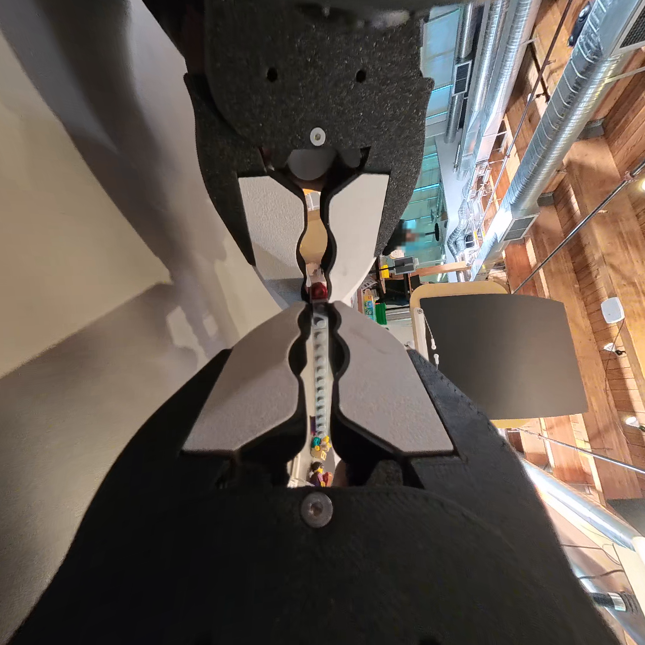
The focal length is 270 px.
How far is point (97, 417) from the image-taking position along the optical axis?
0.367 ft

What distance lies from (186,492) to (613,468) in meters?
5.223

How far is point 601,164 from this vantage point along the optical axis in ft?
10.243

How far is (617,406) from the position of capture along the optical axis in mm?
3434

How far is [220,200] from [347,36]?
7.1cm

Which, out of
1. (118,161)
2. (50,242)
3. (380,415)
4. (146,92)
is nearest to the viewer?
(380,415)

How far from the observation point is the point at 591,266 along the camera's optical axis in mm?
3655

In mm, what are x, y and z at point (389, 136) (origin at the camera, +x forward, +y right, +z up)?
(108, 27, 74)

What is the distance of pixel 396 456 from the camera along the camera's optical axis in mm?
63

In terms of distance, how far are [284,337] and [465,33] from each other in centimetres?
771.9

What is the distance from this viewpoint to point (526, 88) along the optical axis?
14.615 ft

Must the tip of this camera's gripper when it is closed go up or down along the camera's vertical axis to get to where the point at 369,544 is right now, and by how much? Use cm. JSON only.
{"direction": "down", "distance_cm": 4.6}

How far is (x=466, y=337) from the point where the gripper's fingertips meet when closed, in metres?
0.597

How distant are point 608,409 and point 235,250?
200.86 inches

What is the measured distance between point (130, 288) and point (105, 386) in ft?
0.154

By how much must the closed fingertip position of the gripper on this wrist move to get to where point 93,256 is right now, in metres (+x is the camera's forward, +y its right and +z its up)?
(-0.027, -0.099, 0.020)

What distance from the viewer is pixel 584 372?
3.652 meters

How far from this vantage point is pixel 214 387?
8.0cm

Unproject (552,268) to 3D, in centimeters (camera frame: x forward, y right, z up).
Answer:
(410.2, 348.6, 81.7)

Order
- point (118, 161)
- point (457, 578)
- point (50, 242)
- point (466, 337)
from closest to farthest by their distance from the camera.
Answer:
point (457, 578)
point (50, 242)
point (118, 161)
point (466, 337)

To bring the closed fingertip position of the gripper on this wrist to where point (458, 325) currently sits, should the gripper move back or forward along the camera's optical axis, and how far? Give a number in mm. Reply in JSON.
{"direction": "forward", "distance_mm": 497}

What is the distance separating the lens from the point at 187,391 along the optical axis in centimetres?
7.9

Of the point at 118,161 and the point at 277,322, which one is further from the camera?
the point at 118,161

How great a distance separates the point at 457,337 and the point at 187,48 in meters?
0.663

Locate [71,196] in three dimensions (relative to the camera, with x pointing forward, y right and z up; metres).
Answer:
(0.112, -0.104, 0.052)

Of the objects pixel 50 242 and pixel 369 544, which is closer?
pixel 369 544
